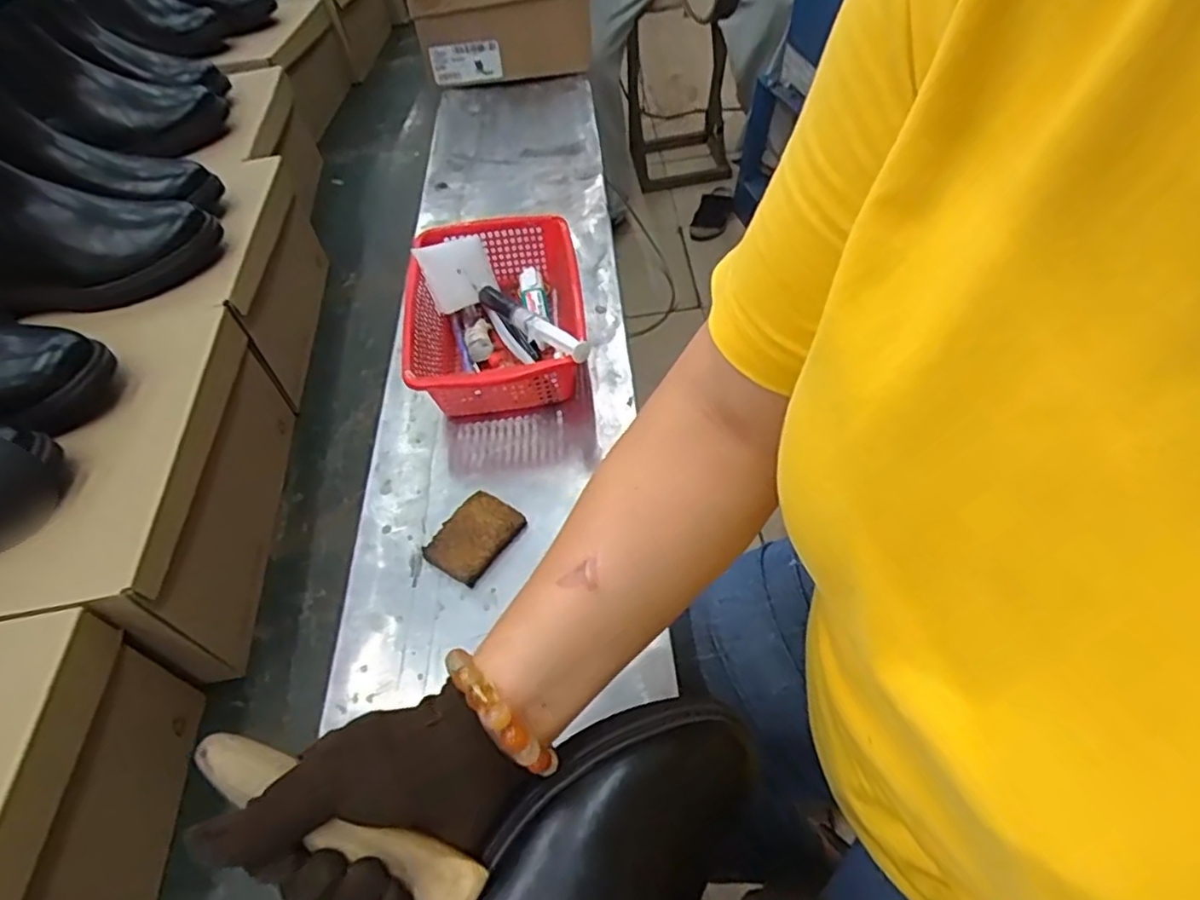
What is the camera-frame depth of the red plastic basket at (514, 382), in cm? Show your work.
Opposite edges: (495, 217), (495, 415)
True span parallel to the image plane: about 18.1 cm
Span in pixels = 415 - 217 = 198 px
Focal length: about 670 px
Depth = focal length * true span / span in pixels = 670 * 18.1 / 198 = 61.2 cm
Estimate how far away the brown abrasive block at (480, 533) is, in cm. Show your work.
Opposite edges: (504, 502), (443, 572)
True span parallel to the image plane: about 6.9 cm
Span in pixels = sqrt((504 - 443)^2 + (572 - 502)^2) = 93 px
Depth = focal length * true span / span in pixels = 670 * 6.9 / 93 = 49.7 cm
